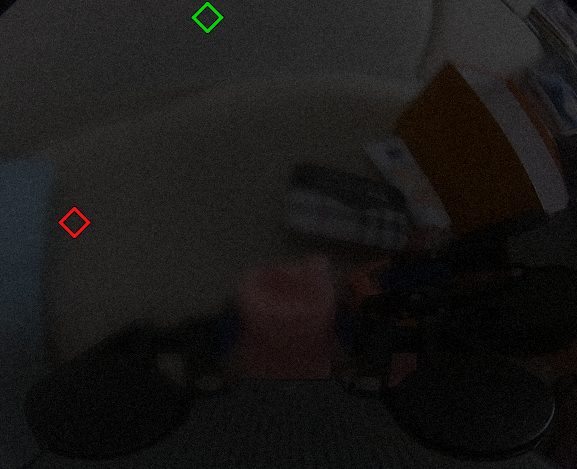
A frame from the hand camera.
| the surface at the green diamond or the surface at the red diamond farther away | The surface at the green diamond. |
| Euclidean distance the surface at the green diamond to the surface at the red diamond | 0.258 meters. |
